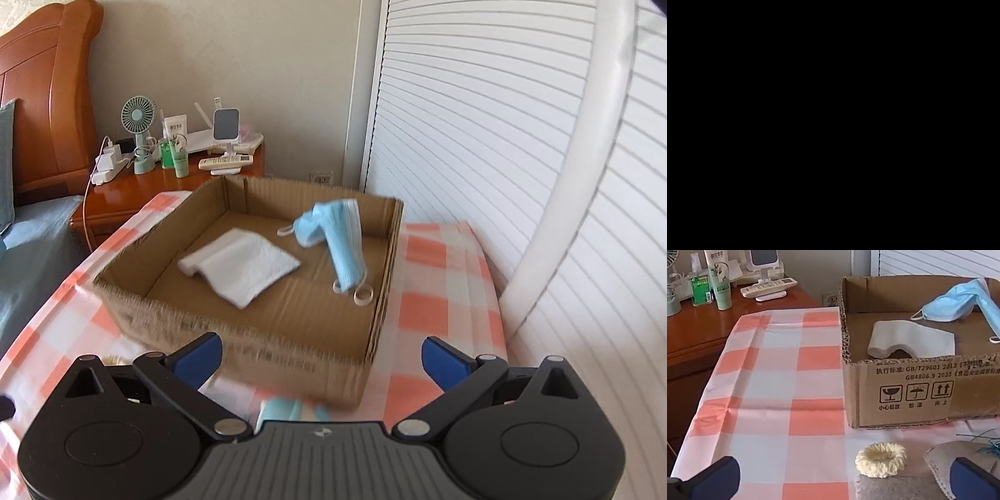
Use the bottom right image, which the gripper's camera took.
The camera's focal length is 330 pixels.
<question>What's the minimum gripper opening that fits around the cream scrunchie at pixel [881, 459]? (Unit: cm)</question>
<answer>4.3</answer>
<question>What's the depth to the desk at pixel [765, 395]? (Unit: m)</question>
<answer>0.361</answer>
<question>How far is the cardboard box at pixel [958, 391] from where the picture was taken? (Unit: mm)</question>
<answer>296</answer>
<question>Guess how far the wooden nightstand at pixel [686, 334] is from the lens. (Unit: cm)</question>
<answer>61.6</answer>
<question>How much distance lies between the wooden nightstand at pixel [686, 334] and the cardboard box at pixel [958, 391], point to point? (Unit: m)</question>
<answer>0.551</answer>
